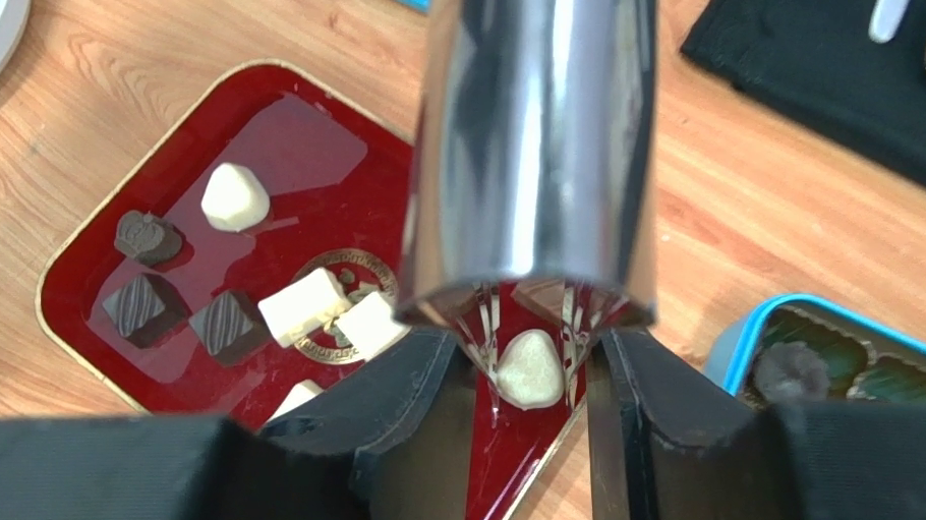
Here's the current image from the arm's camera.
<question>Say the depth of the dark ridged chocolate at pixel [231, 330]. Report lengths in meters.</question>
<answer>0.290 m.</answer>
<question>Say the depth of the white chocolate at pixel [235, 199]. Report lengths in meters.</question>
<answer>0.310 m.</answer>
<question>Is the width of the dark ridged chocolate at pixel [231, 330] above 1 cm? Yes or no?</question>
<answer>Yes.</answer>
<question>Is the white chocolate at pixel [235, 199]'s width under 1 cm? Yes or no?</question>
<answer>No.</answer>
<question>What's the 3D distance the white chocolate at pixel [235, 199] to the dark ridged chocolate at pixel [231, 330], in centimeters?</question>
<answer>6.2 cm.</answer>
